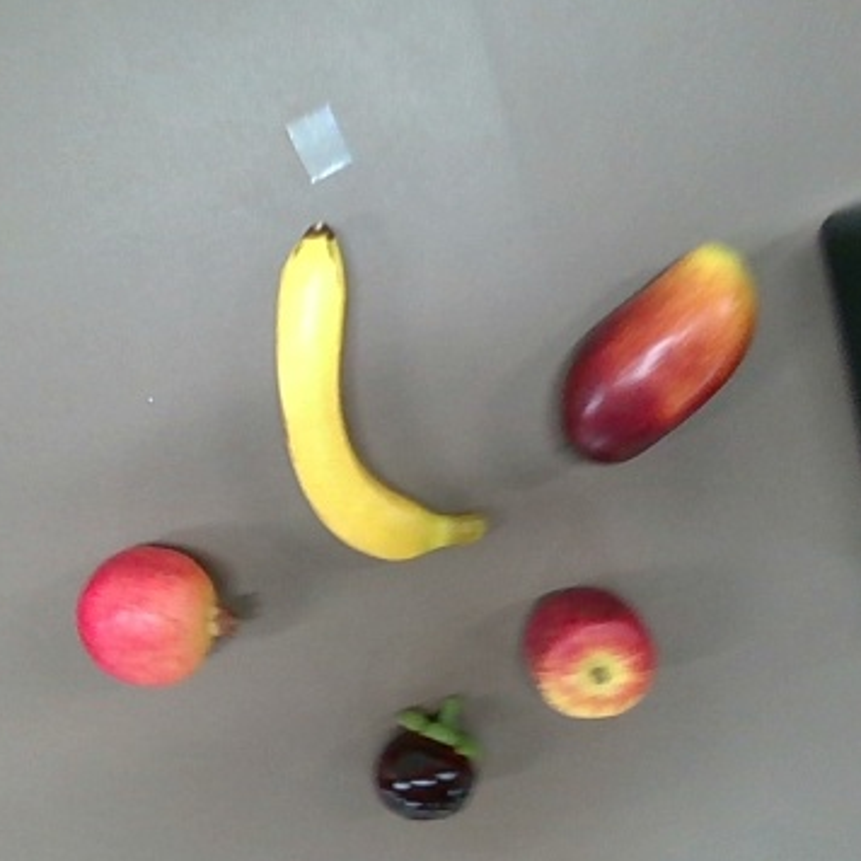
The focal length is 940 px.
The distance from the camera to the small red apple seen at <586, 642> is 50.1 cm.
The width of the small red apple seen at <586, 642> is 6.9 cm.
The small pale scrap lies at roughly 47.5 cm from the camera.
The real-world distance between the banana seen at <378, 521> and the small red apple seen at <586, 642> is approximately 13.0 cm.
